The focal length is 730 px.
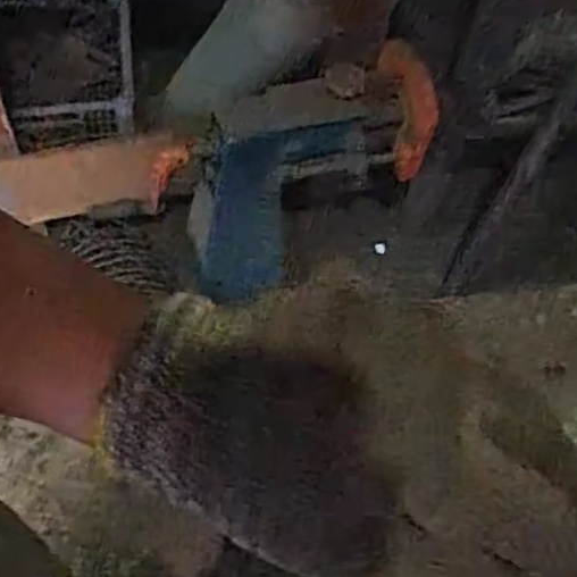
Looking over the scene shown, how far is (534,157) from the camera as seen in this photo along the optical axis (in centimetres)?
133.3

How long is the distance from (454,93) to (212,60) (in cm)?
43.7

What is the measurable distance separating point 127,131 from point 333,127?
0.41m

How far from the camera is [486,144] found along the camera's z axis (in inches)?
52.63

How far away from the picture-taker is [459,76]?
1.23 meters

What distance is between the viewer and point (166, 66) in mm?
1594

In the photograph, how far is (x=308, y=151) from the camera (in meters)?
1.18

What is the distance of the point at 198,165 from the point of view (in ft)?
3.91

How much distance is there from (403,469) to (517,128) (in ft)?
3.87

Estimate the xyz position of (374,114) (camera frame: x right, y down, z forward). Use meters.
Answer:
(0.135, -0.276, 1.145)

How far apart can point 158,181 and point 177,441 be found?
1018 millimetres

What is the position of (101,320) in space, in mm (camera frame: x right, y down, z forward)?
(-71, 12, 274)

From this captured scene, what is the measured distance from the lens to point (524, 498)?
21.9cm

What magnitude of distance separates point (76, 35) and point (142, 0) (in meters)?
0.20

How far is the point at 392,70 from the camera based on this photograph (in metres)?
1.13

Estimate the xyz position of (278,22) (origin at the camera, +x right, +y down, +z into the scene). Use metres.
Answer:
(-0.017, -0.465, 1.252)

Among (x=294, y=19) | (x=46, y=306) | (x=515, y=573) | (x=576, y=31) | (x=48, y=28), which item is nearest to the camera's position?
(x=515, y=573)

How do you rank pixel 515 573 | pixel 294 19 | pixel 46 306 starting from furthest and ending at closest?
pixel 294 19 > pixel 46 306 > pixel 515 573

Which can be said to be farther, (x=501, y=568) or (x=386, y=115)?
(x=386, y=115)

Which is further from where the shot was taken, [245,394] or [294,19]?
[294,19]

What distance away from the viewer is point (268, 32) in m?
1.27

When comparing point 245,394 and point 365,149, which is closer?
point 245,394

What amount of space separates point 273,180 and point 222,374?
992mm
